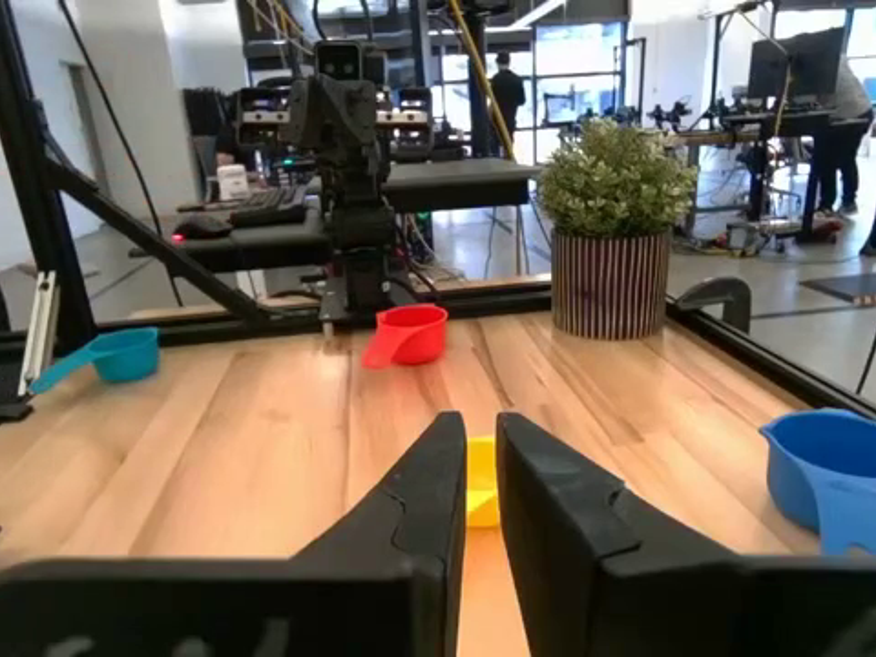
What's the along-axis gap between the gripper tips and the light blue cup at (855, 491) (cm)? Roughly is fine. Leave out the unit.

17

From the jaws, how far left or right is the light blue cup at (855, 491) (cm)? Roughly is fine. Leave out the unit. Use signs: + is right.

22

